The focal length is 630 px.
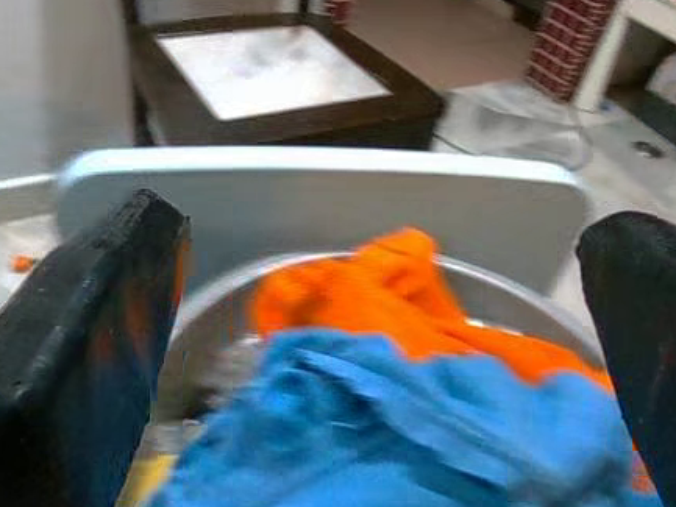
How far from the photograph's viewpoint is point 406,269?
34.5 cm

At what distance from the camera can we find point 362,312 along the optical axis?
0.302 m

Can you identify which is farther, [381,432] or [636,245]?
[381,432]

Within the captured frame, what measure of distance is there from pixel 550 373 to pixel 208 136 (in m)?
0.601

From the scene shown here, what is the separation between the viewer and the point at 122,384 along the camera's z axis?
0.249 feet

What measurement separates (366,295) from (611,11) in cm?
174.3

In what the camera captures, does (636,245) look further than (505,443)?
No

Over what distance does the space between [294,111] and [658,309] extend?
81.0 cm

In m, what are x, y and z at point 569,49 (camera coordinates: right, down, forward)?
(0.672, -0.593, 1.792)

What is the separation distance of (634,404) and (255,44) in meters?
0.991

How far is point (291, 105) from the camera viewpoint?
88.0 cm

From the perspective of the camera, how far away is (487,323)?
1.442 feet

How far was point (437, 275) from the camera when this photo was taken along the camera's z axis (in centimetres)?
35.0

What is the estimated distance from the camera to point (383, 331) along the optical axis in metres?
0.292

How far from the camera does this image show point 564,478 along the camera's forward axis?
0.234 m

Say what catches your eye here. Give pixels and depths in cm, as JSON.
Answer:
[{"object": "blue garment", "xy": [395, 459], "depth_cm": 24.4}]

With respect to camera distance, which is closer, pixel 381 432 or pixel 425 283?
pixel 381 432

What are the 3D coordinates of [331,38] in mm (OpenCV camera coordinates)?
(-10, -367, 1052)
